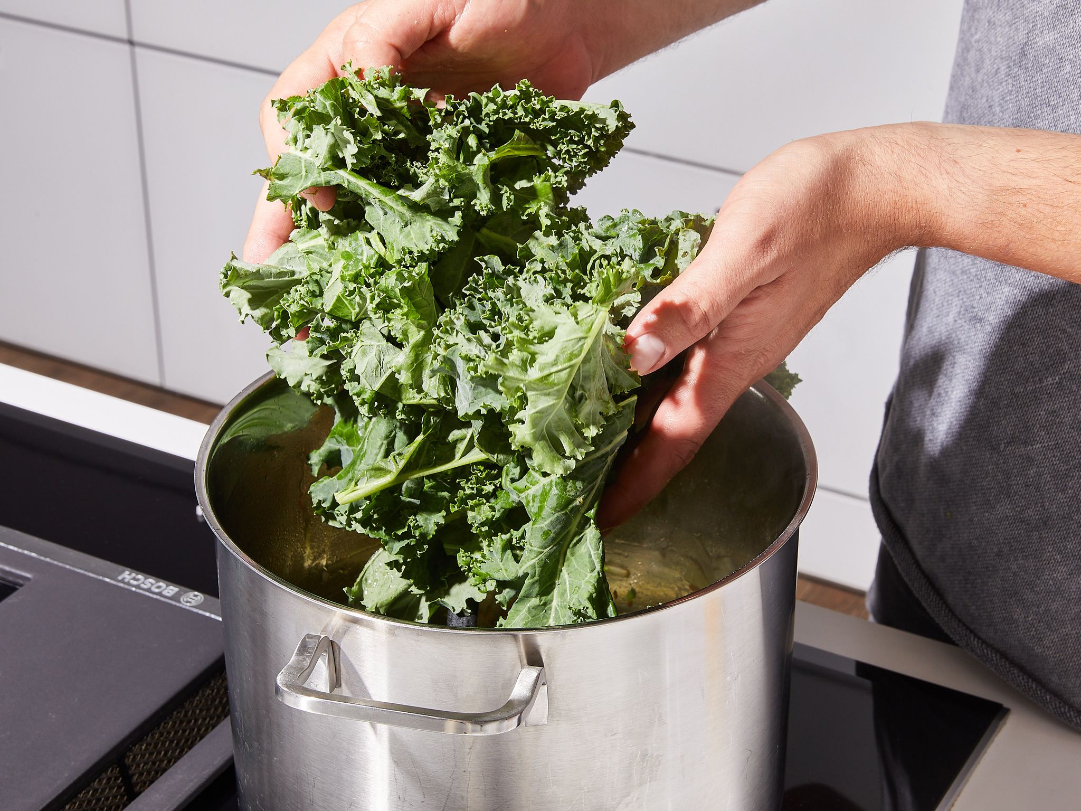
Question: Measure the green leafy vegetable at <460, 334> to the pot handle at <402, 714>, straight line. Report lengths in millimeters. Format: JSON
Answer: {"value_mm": 149}

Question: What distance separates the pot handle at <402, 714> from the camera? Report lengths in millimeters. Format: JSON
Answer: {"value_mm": 559}

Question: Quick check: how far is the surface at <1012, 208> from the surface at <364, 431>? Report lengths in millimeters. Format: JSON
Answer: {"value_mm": 308}

